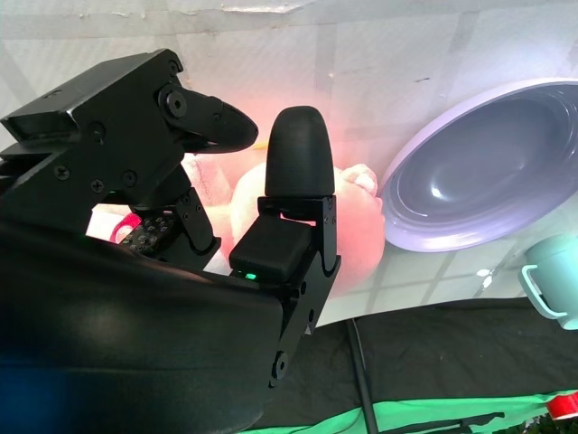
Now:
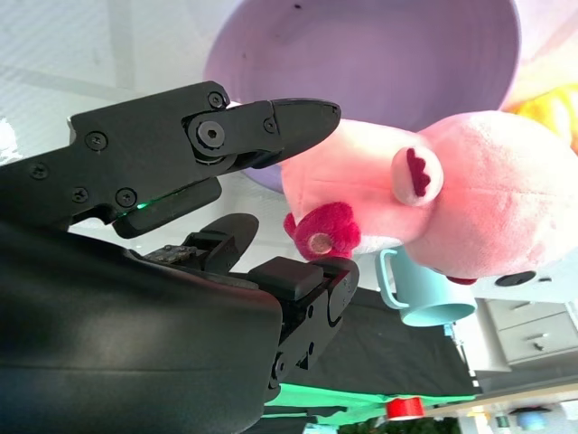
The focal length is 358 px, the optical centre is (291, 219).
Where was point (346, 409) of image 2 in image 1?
[503, 414]
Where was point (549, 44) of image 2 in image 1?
out of view
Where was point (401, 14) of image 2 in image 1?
[519, 110]
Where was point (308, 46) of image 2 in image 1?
[448, 150]
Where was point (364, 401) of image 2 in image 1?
[522, 404]
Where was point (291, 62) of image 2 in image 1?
[435, 163]
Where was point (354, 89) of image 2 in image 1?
[484, 163]
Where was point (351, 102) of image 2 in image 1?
[483, 171]
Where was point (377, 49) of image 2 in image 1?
[501, 134]
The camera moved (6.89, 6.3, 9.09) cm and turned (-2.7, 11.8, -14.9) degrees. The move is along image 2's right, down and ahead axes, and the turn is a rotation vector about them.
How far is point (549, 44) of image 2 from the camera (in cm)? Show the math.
Same point in image 1: out of view, so can't triangulate
Estimated depth ≈ 23.8 cm
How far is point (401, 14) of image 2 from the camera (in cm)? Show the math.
Same point in image 1: (519, 110)
Lens distortion: small
Corrected for the turn = (519, 110) rotated by (2.7, -11.8, 14.9) degrees = (448, 152)
Disparity in y = 152 - 14 = 138 px
Pixels from centre = 152 - 219 = -67 px
Depth = (focal length × move down - pixels from centre × move ahead) / disparity = (358 × 6.3 - (-67) × 9.09) / 138 = (2255.4 - (-609.03)) / 138 = 2864.43 / 138 = 20.8 cm
